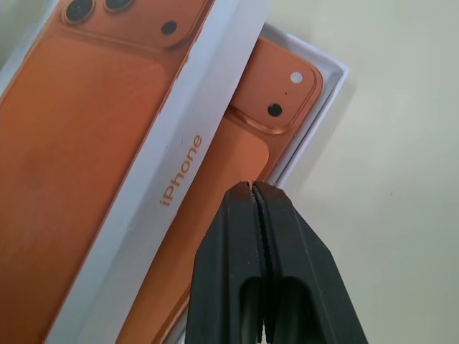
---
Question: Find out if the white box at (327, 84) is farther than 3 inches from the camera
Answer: Yes

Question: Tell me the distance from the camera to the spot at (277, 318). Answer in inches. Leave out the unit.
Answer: 2.4

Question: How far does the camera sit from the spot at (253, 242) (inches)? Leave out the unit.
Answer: 2.5

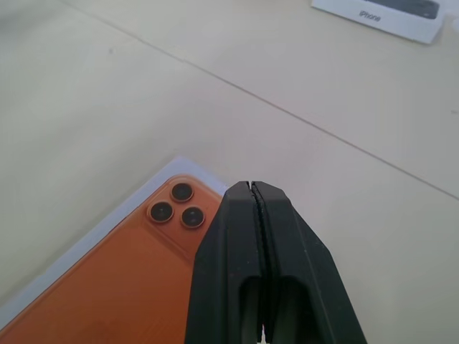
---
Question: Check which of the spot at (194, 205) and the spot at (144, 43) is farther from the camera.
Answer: spot at (144, 43)

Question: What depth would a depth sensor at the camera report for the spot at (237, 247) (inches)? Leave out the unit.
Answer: 2.5

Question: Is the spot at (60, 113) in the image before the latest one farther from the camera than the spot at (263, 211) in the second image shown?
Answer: Yes

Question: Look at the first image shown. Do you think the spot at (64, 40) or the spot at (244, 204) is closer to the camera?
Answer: spot at (244, 204)

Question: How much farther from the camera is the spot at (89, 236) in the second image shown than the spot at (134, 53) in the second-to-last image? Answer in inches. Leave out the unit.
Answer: 3.2

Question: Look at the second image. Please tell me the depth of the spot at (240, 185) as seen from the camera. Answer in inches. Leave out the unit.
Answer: 3.6

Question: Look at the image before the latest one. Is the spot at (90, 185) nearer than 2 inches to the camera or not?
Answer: No

